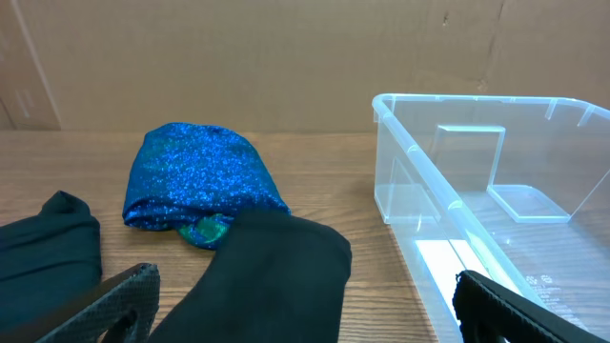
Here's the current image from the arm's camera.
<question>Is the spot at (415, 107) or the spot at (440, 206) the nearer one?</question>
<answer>The spot at (440, 206).</answer>
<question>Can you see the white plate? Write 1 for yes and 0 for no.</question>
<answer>0</answer>
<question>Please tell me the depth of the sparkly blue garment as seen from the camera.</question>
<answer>About 35.3 cm.</answer>
